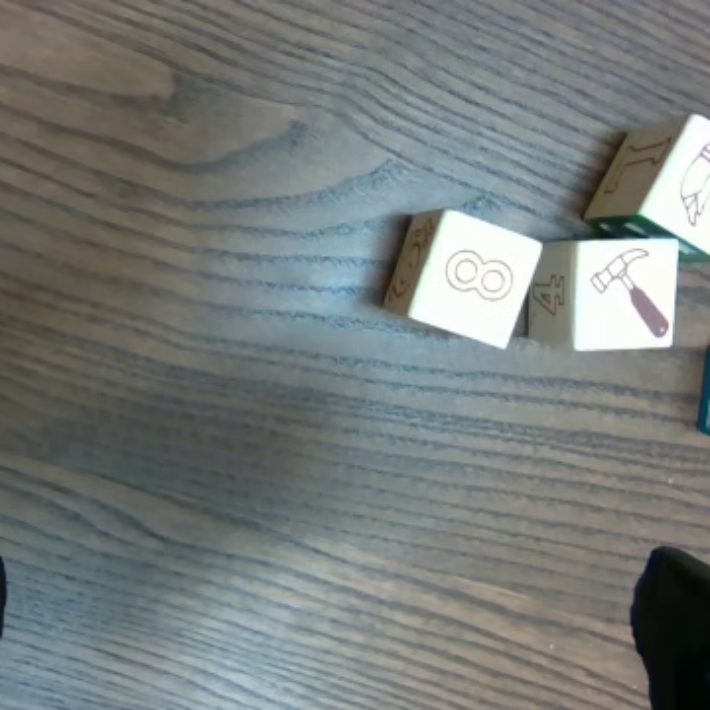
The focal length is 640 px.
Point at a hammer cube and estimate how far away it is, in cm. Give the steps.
Position in the image: (602, 288)
Opposite edges: (603, 241), (603, 350)
Span in the image = 350 - 241 = 109 px
Real span: about 2.9 cm
Distance from the camera = focal length * real span / span in the image = 640 * 2.9 / 109 = 17.0 cm
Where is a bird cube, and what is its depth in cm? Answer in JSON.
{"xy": [687, 176], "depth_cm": 17.1}
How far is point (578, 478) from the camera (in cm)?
21.3
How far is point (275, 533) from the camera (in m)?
0.20
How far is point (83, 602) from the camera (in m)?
0.20
